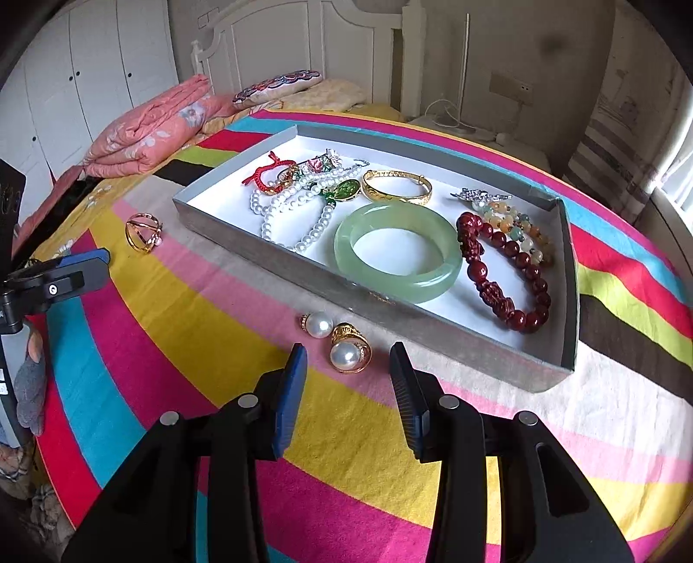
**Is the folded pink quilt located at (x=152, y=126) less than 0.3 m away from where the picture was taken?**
No.

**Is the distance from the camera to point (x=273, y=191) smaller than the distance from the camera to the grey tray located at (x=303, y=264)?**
No.

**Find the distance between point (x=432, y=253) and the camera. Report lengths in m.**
0.168 m.

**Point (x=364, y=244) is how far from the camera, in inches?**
7.0 in.

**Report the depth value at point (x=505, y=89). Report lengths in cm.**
64.3 cm.

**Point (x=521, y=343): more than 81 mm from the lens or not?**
Yes.

